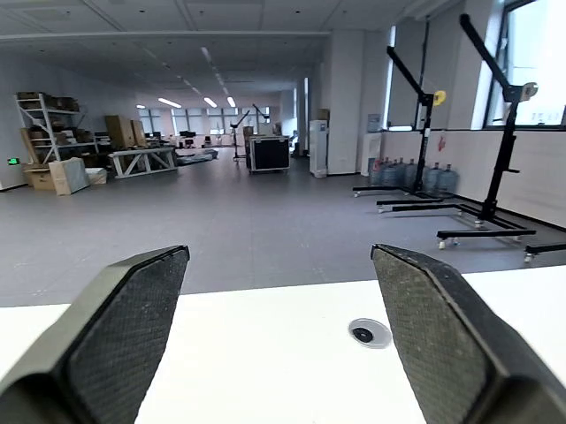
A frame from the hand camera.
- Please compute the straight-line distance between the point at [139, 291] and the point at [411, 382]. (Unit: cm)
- 7.5 centimetres.
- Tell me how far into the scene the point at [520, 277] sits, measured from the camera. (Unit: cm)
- 49.4 centimetres.
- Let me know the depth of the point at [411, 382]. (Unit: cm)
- 7.1 centimetres.
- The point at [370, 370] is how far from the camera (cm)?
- 32.1 centimetres.
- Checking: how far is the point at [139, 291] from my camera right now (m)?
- 0.069 metres.
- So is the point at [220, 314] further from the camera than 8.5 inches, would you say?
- Yes.
